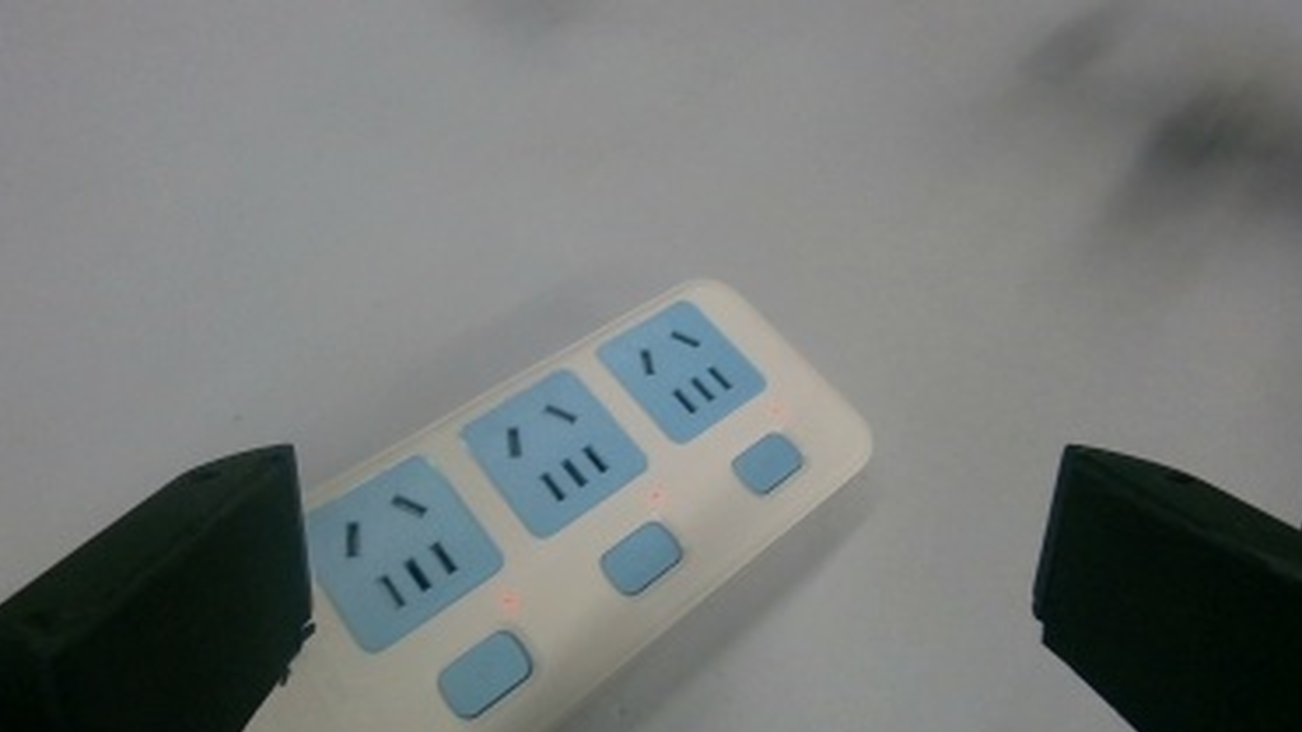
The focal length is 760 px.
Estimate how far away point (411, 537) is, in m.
0.164
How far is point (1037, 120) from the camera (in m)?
0.331
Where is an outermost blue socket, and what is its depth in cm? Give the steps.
Pixel: (404, 551)
Edges: (325, 595), (462, 503)
Span in pixels = √((462 − 325)² + (595 − 503)²) = 165 px
Real span ≈ 3.4 cm
Distance from the camera = focal length × real span ÷ span in pixels = 760 × 3.4 ÷ 165 = 15.7 cm
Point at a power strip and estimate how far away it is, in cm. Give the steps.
Pixel: (537, 534)
Edges: (402, 447), (597, 681)
Span in pixels = √((597 − 402)² + (681 − 447)²) = 305 px
Real span ≈ 6.8 cm
Distance from the camera = focal length × real span ÷ span in pixels = 760 × 6.8 ÷ 305 = 16.9 cm
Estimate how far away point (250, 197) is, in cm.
24.2
